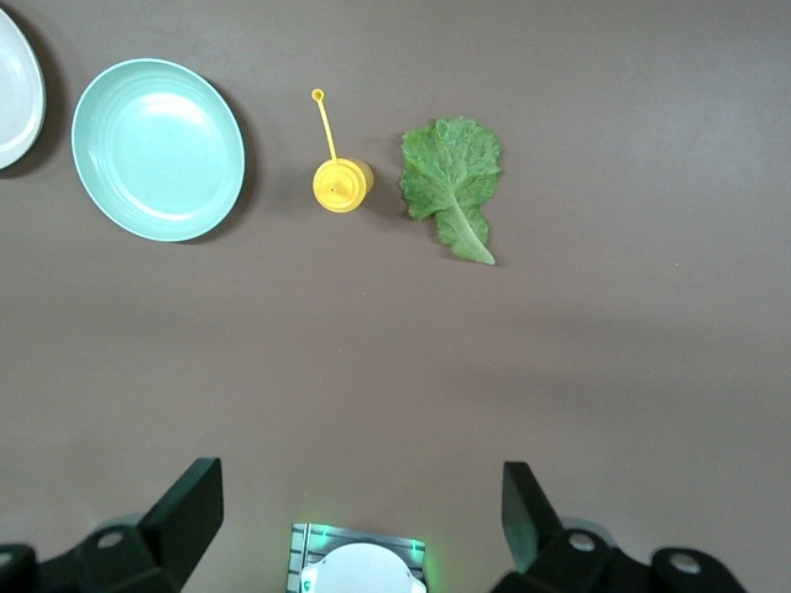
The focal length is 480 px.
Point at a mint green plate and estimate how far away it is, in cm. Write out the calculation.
Location: (157, 148)
Opposite edges: (91, 83), (224, 216)
Size in the image = sqrt((224 - 91)**2 + (216 - 83)**2) = 188 px
Physical size ~ 20.0 cm
Distance = focal length * physical size / size in the image = 480 * 20.0 / 188 = 51.1 cm
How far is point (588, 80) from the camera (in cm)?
52.1
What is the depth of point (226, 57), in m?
0.531
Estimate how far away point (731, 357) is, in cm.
59.7
